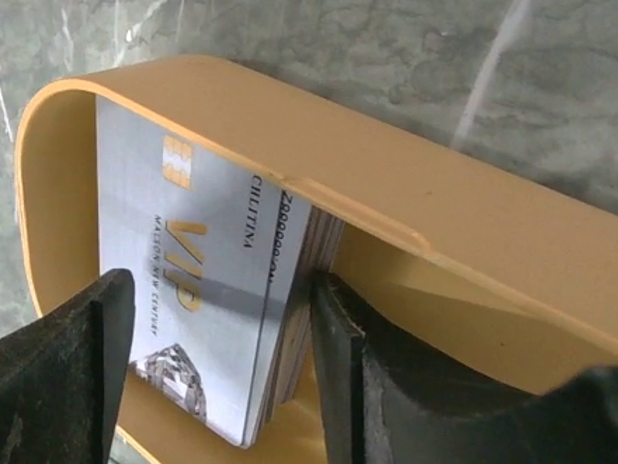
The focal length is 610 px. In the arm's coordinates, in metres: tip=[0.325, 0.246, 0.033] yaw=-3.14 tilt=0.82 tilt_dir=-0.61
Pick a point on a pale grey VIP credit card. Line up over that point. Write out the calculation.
Pale grey VIP credit card: at (187, 207)
Where the gripper would land: (222, 284)
Gap right in the picture ≈ -0.004 m
Gap up in the picture ≈ 0.022 m
Picture right, in the arm's axes = (cos(yaw), sin(yaw)) = (cos(-3.14), sin(-3.14)) = (-1.000, -0.002)
Picture up, in the arm's axes = (-sin(yaw), cos(yaw)) = (0.002, -1.000)
Move = gap right × picture right + gap up × picture up = -0.004 × (-1.000, -0.002) + 0.022 × (0.002, -1.000) = (0.004, -0.022) m
Goal = tip + move = (0.325, 0.246) + (0.004, -0.022) = (0.329, 0.224) m
Length of the move = √(0.004² + (-0.022)²) = 0.022 m
Lined up before moving (within 0.02 m)? 0.022 ≥ 0.02, so no
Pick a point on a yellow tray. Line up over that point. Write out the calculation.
Yellow tray: at (534, 284)
Where the gripper would land: (222, 284)
Gap right in the picture ≈ 0.071 m
Gap up in the picture ≈ 0.035 m
Picture right, in the arm's axes = (cos(yaw), sin(yaw)) = (cos(-3.14), sin(-3.14)) = (-1.000, -0.002)
Picture up, in the arm's axes = (-sin(yaw), cos(yaw)) = (0.002, -1.000)
Move = gap right × picture right + gap up × picture up = 0.071 × (-1.000, -0.002) + 0.035 × (0.002, -1.000) = (-0.071, -0.035) m
Goal = tip + move = (0.325, 0.246) + (-0.071, -0.035) = (0.254, 0.211) m
Length of the move = √((-0.071)² + (-0.035)²) = 0.079 m
Lined up before moving (within 0.02 m)? 0.079 ≥ 0.02, so no
